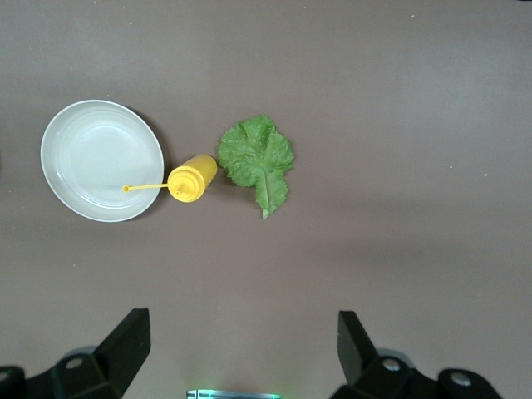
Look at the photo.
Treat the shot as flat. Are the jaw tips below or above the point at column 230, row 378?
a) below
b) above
b)
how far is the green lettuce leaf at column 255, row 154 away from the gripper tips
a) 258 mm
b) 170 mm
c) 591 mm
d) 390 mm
d)
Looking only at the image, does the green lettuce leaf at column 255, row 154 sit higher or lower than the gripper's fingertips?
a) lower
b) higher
b)
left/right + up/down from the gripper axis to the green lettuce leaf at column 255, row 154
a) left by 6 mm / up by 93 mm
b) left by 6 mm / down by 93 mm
a)
